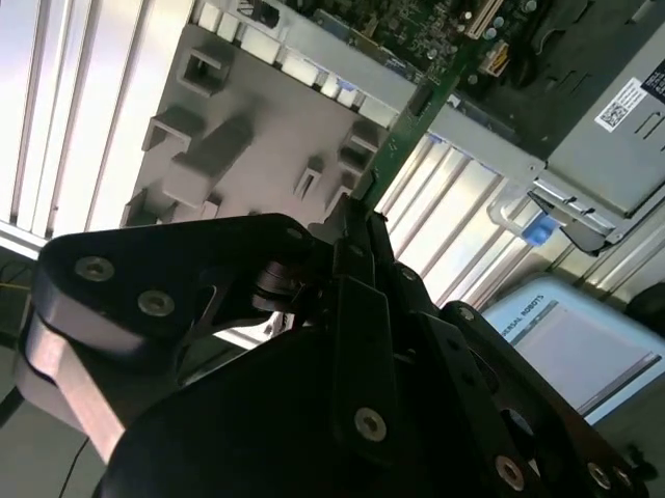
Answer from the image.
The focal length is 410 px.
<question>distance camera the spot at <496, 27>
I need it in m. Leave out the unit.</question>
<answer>0.320</answer>
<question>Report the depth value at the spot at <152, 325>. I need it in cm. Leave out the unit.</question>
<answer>7.0</answer>
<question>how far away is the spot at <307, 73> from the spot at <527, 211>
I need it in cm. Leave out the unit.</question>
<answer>22.2</answer>
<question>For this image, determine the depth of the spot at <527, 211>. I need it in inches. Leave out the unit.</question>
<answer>10.9</answer>
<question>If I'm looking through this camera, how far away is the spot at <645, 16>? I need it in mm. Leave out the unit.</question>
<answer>211</answer>
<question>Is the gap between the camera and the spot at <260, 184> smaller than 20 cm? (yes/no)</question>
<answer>no</answer>
